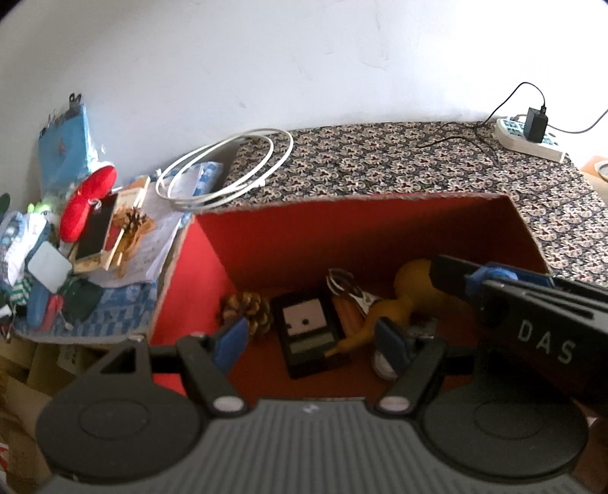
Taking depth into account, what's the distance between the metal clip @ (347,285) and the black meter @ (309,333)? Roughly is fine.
Just about 0.06 m.
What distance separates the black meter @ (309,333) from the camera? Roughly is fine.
The camera is 0.26 m from the black meter @ (309,333).
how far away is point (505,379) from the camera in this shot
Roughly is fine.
Around 0.06 m.
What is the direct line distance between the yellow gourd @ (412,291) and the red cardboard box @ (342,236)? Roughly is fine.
Roughly 0.08 m.
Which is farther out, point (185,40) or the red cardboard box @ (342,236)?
The more distant is point (185,40).
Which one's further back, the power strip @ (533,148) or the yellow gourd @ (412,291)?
The power strip is the more distant one.
